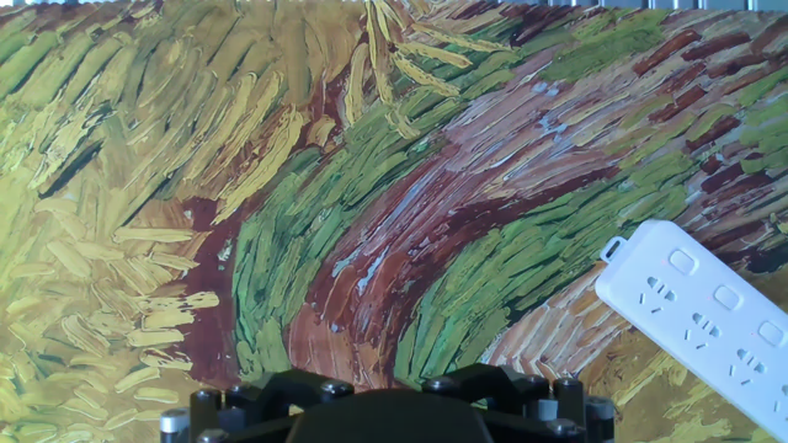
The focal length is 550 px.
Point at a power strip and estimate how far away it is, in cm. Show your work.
Pixel: (666, 283)
Edges: (681, 362), (746, 281)
Span in the image = √((746 - 681)² + (362 - 281)²) = 104 px
Physical span ≈ 7.5 cm
Depth = focal length · physical span / span in the image = 550 · 7.5 / 104 = 39.7 cm
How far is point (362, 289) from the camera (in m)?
0.424
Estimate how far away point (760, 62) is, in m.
0.432
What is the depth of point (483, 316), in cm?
42.7
